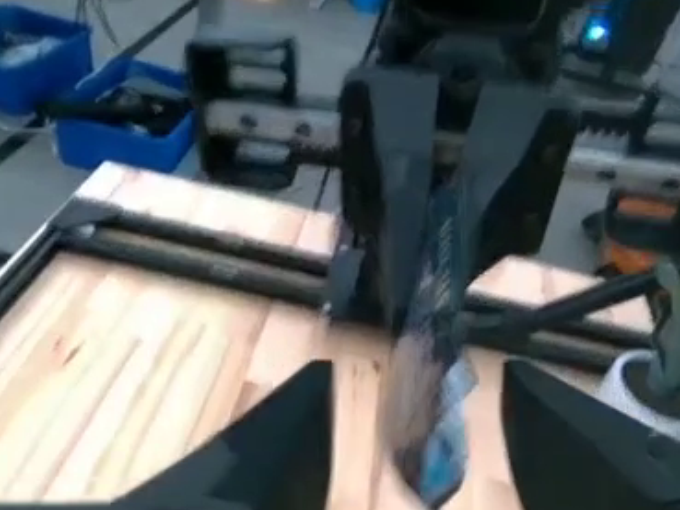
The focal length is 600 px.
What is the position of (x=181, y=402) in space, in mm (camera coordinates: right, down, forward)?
(-147, 138, 554)

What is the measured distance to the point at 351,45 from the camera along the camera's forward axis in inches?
142.12

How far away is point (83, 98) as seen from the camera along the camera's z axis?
2.247 metres

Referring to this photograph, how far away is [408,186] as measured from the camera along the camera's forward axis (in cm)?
16.1

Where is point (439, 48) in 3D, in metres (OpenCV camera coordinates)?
(0.032, -0.065, 0.191)

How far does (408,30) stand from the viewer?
0.649ft

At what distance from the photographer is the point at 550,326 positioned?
0.628 m

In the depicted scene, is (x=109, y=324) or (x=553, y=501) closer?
(x=553, y=501)

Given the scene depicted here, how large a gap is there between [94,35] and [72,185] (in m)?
1.152

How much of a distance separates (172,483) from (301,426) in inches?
0.76

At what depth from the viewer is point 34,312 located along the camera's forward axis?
0.610 metres

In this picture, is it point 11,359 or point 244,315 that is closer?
point 11,359

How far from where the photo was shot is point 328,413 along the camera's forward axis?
95 mm

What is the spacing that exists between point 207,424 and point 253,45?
41.6 centimetres

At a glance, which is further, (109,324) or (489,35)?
(109,324)

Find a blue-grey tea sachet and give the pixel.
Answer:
[428,420]

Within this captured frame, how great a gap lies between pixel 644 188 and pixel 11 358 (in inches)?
22.15

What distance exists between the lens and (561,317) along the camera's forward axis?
618 millimetres
